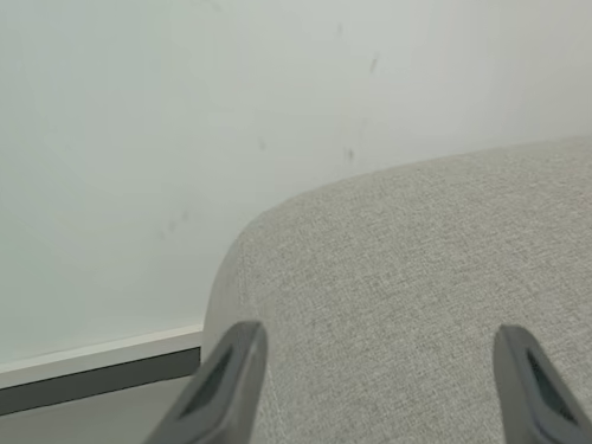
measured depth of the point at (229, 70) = 581 millimeters
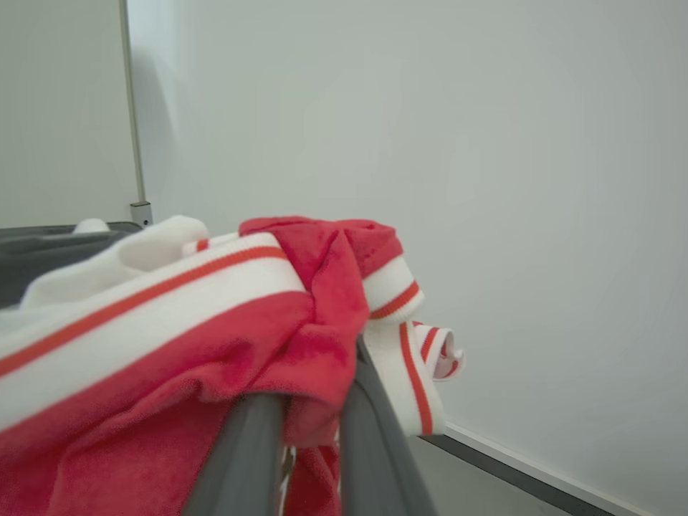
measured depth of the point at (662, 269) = 472 millimeters
